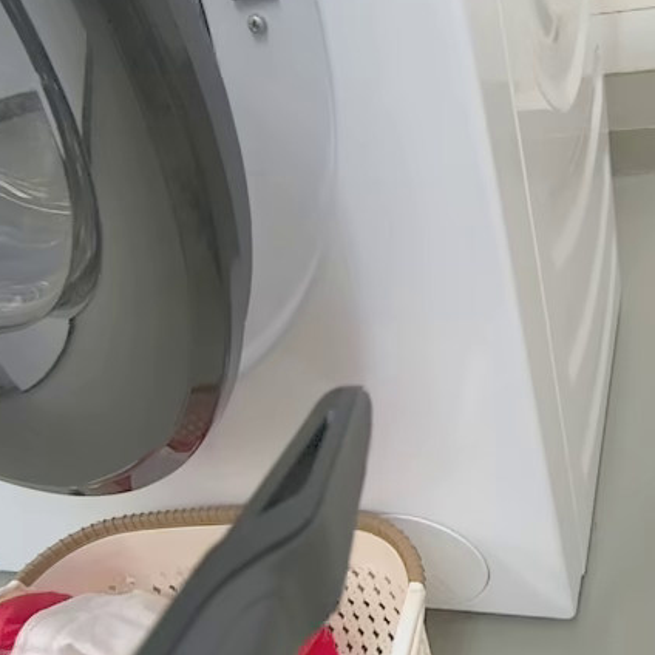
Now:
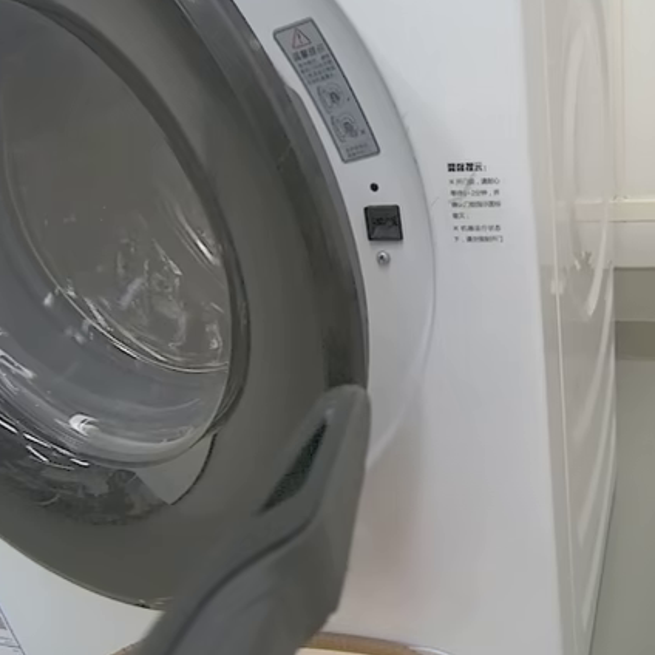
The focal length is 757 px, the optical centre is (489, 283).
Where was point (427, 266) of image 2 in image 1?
[313, 28]
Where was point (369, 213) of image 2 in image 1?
out of view
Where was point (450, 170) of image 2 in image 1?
out of view
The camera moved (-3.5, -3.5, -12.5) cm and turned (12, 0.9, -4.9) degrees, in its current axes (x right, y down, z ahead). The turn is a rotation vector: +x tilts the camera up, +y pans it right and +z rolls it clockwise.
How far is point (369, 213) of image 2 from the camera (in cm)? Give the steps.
In image 1: out of view, so can't triangulate
Depth ≈ 46.8 cm
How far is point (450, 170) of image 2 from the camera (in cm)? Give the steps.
In image 1: out of view, so can't triangulate
Depth ≈ 42.7 cm
